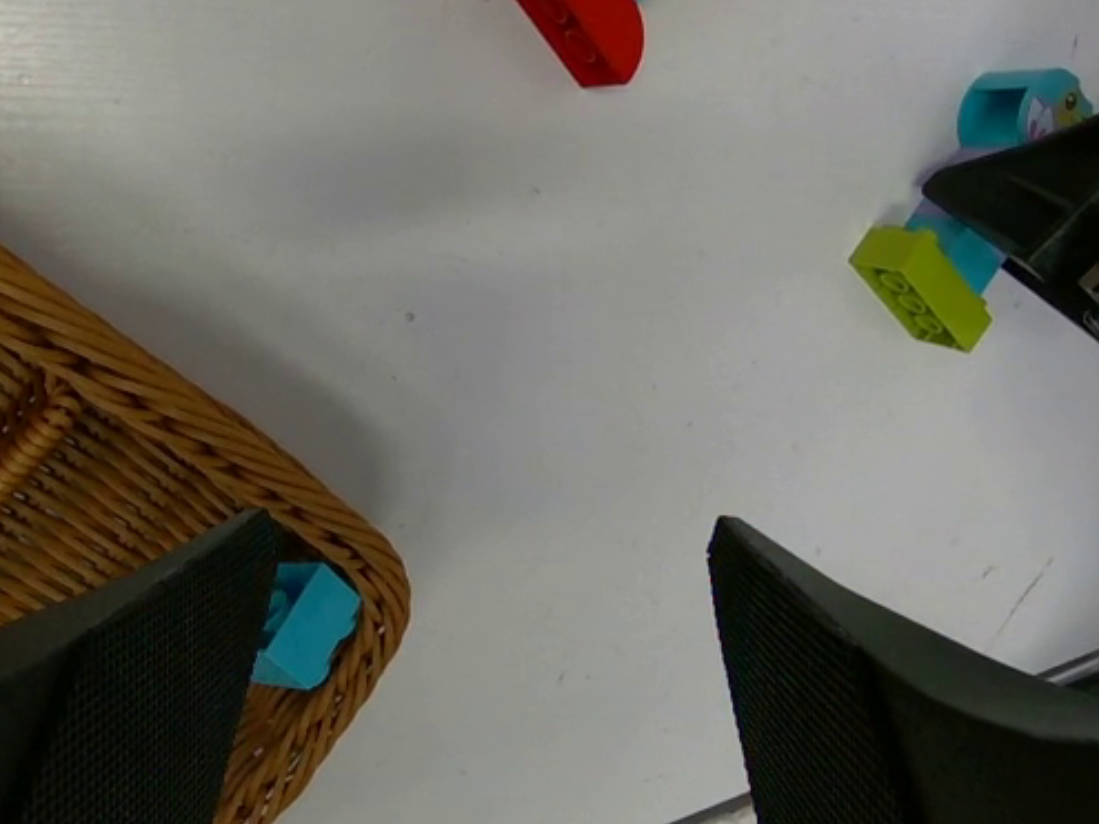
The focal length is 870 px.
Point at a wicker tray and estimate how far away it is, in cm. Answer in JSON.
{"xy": [9, 456], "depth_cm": 21.0}
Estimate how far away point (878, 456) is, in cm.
42.7
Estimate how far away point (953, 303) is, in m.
0.373
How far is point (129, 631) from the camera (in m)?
0.097
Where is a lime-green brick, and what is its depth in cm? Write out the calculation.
Location: (904, 263)
Opposite edges: (875, 228), (975, 345)
Size in pixels = sqrt((975 - 875)^2 + (345 - 228)^2) = 154 px
Actual size ≈ 6.9 cm
Distance = focal length * actual size / size in pixels = 870 * 6.9 / 154 = 39.0 cm
